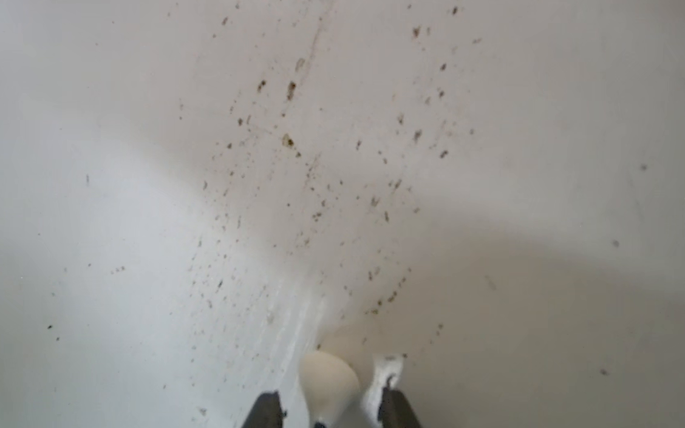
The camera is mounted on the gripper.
Who is nearer to the camera, the spot at pixel (421, 31) or the spot at pixel (57, 391)? Reply in plain English.
Should be the spot at pixel (421, 31).
Who is nearer to the camera, the spot at pixel (647, 256) or the spot at pixel (83, 148)? Reply in plain English.
Should be the spot at pixel (647, 256).
what depth is the spot at pixel (147, 18) at
Reply in plain English.
Looks like 13.8 centimeters.
Work out how far the spot at pixel (66, 285) is from the camera's viewpoint. Reply in plain English.
Roughly 15.4 centimeters.
Tell me the distance between the spot at pixel (57, 391) and the spot at pixel (421, 31). Reply in plain English.
About 17.4 centimeters, straight-line.
Estimate how far from the lens the spot at pixel (63, 97) is. Reply in plain English.
It's about 15.6 centimeters away.
Length of the straight line joining the spot at pixel (63, 97) and the spot at pixel (647, 256)? Reply in plain English.
I get 19.3 centimeters.
